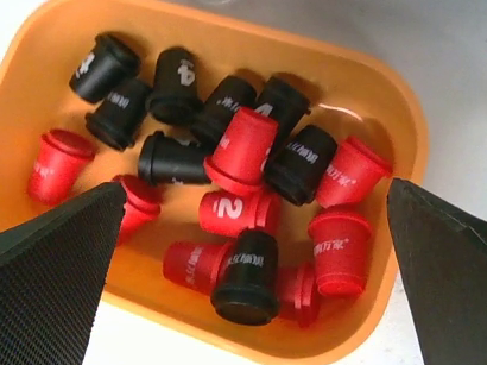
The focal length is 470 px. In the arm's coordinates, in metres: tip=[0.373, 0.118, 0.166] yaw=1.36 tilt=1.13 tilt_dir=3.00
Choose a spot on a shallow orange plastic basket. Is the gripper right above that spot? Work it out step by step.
Shallow orange plastic basket: at (361, 99)
Spot straight below the gripper: (281, 223)
Offset right in the image ≈ 0.051 m
Offset up in the image ≈ 0.075 m
Image right, in the arm's axes = (cos(yaw), sin(yaw)) = (cos(1.36), sin(1.36)) = (0.209, 0.978)
Image up, in the arm's axes = (-sin(yaw), cos(yaw)) = (-0.978, 0.209)
Move = offset right · image right + offset up · image up = 0.051 · (0.209, 0.978) + 0.075 · (-0.978, 0.209) = (-0.063, 0.066) m
Goal = tip + move = (0.373, 0.118) + (-0.063, 0.066) = (0.310, 0.184) m
Length of the move = √((-0.063)² + 0.066²) = 0.091 m
Lined up (within 0.02 m)? 0.091 ≥ 0.02, so no
